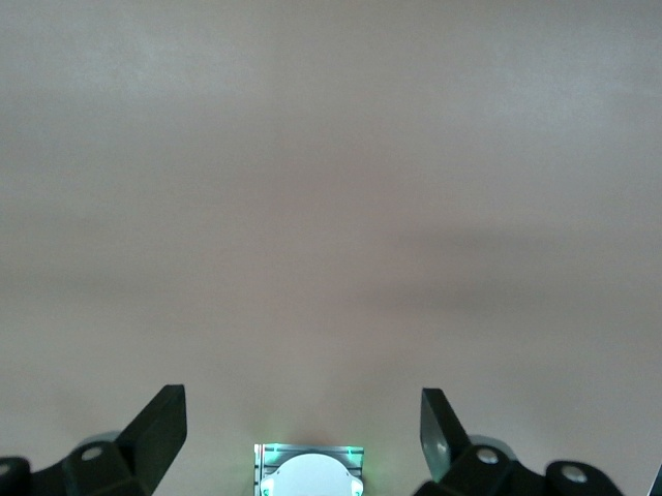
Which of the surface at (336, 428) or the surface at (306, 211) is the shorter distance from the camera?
It looks like the surface at (306, 211) is nearer.
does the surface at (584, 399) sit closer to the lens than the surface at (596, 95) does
No.
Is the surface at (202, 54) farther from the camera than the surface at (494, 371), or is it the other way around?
The surface at (494, 371) is farther.
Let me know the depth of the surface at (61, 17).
0.501 m or so.
